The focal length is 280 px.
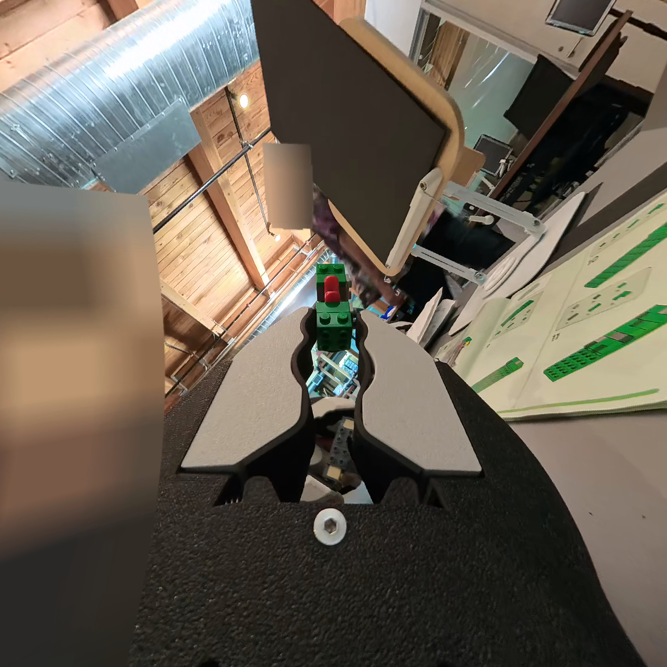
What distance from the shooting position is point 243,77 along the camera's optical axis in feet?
9.399

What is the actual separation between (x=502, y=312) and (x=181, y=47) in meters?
2.243

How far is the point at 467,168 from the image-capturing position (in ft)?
5.612

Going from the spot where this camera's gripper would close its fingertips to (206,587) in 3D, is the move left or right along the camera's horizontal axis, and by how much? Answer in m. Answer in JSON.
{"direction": "left", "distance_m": 0.019}

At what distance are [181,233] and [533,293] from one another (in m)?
3.936

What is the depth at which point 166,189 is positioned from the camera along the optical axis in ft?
9.552

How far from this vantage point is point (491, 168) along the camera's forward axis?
263.3 cm

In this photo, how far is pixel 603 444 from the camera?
114 mm

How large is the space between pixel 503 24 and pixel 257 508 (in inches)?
166.02

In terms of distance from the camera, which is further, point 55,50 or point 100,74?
point 55,50

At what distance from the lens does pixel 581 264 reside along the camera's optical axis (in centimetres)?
22.7

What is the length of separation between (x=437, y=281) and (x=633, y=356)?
1.840m

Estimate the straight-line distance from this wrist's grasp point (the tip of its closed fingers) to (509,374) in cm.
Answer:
15.8

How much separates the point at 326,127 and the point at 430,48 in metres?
4.150

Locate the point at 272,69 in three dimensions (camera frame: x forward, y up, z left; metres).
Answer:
(0.498, 0.470, 0.108)

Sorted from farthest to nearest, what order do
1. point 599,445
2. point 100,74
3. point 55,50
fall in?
1. point 55,50
2. point 100,74
3. point 599,445

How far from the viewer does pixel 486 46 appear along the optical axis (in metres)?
2.806

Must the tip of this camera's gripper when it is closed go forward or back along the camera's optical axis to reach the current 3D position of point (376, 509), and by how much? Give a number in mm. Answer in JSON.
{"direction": "back", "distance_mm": 91}

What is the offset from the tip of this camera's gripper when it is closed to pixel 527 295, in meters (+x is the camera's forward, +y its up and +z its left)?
(0.142, 0.029, -0.197)

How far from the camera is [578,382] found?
145mm

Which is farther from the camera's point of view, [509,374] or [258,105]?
[258,105]

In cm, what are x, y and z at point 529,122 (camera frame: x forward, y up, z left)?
(209.3, 157.8, -146.9)

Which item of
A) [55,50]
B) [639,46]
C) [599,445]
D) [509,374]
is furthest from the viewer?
[639,46]

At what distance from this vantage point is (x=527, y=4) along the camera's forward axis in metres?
2.443

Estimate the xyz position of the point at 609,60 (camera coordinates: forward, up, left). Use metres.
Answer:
(1.237, 1.206, -1.221)
